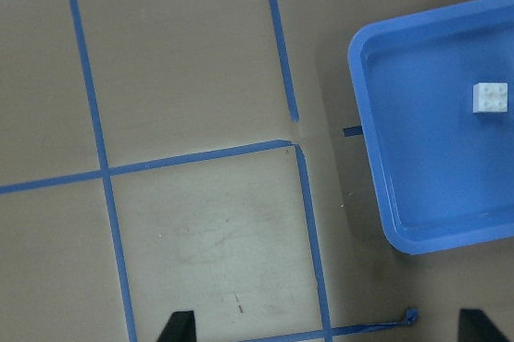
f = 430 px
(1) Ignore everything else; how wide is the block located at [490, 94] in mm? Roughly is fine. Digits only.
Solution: 38
